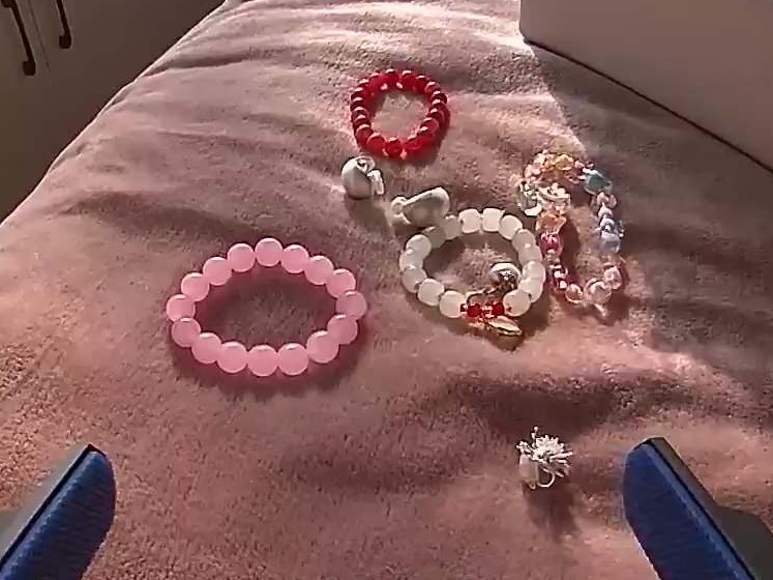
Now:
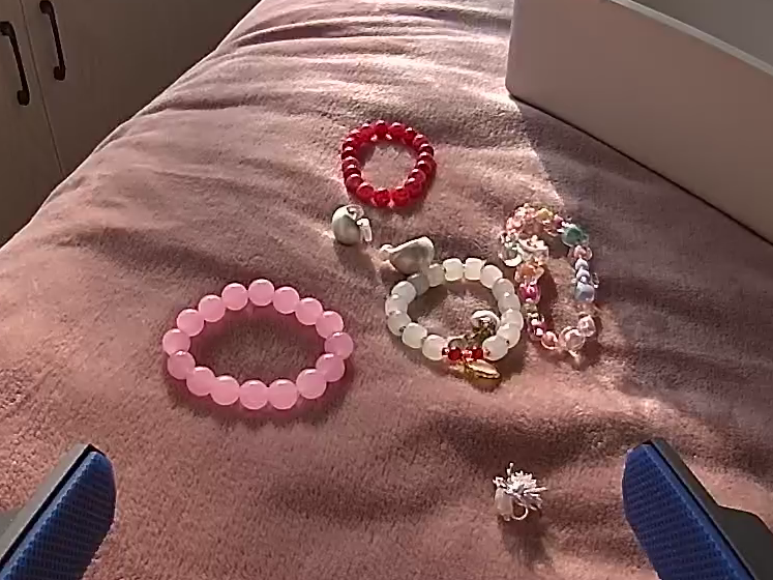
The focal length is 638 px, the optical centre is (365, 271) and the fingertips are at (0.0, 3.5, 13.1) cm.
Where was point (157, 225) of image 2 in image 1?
[160, 187]
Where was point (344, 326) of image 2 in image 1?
[356, 285]
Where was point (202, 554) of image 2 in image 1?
[210, 534]
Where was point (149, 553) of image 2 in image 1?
[155, 534]
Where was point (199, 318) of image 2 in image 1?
[204, 282]
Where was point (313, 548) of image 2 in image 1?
[326, 523]
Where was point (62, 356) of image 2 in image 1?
[63, 329]
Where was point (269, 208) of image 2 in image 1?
[275, 164]
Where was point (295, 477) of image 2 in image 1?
[306, 448]
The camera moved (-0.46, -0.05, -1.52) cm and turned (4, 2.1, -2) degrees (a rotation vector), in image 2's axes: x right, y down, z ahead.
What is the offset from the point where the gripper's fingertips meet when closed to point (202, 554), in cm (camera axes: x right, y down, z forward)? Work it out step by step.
In image 1: (210, 534)
Lens distortion: too large to triangulate
Depth ≈ 20.3 cm
Right of the camera ≈ -5.7 cm
Down from the camera ≈ 9.9 cm
Offset = (right, down, depth) − fingertips = (-5.7, 9.9, 20.3) − (0.0, 3.5, 13.1) = (-5.7, 6.4, 7.2) cm
Would closing now pinch that exact spot? no
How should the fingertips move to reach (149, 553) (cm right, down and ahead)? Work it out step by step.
In image 1: (155, 534)
Lens distortion: too large to triangulate
Depth ≈ 20.1 cm
Right of the camera ≈ -7.6 cm
Down from the camera ≈ 10.0 cm
Offset = (right, down, depth) − fingertips = (-7.6, 10.0, 20.1) − (0.0, 3.5, 13.1) = (-7.6, 6.5, 7.0) cm
Would closing now pinch that exact spot? no
